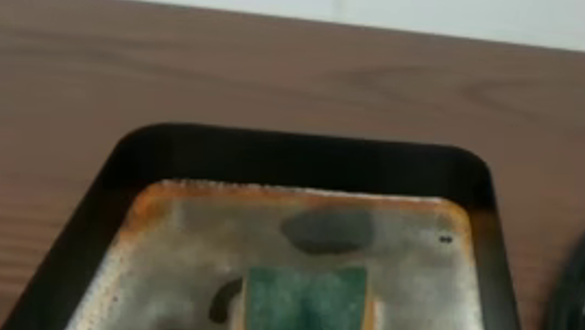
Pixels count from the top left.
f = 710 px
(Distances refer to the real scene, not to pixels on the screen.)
[INFO] distance between point x=20, y=112 and point x=361, y=7: 273 mm.
[INFO] distance between point x=555, y=162 and point x=455, y=18: 198 mm.
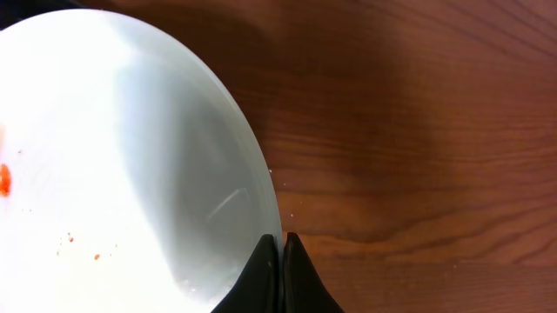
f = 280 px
[INFO] distance between point x=368, y=138 and point x=435, y=50: 98 mm.
[INFO] distance between point x=325, y=212 and point x=540, y=177: 236 mm.
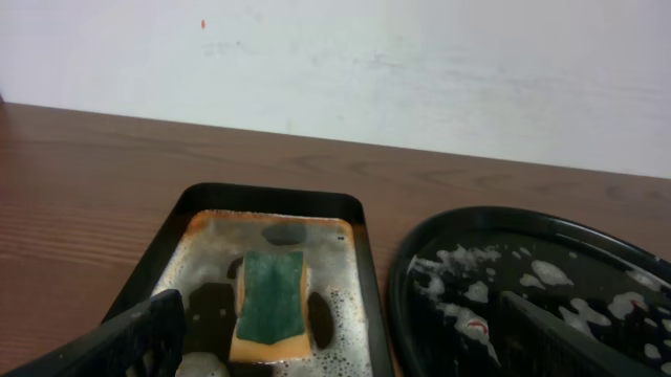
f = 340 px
[INFO] distance between point x=33, y=201 and point x=373, y=59: 486 mm.
[INFO] distance between point x=570, y=82 and point x=351, y=173: 405 mm.
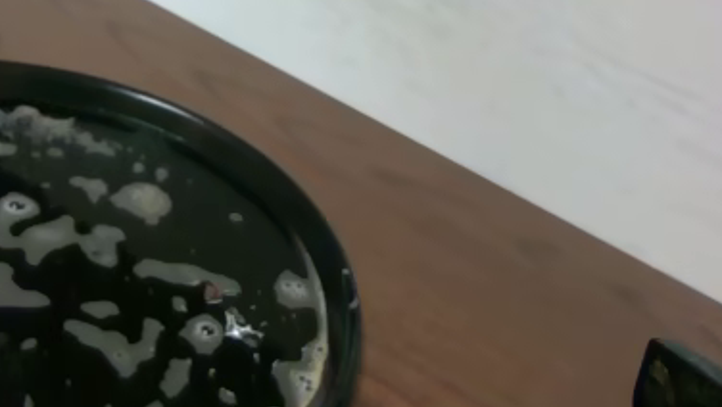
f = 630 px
[INFO] distance between point x=160, y=269 and point x=680, y=162: 456 mm.
[INFO] distance between point x=400, y=379 and point x=321, y=31: 391 mm.
